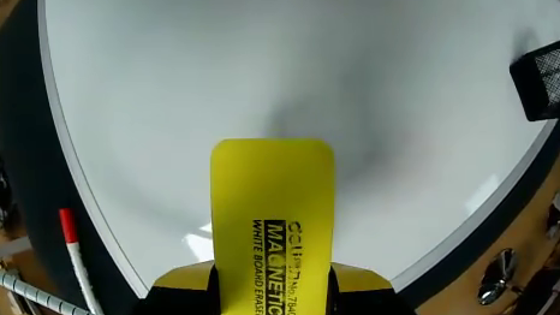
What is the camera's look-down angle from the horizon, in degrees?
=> Roughly 89°
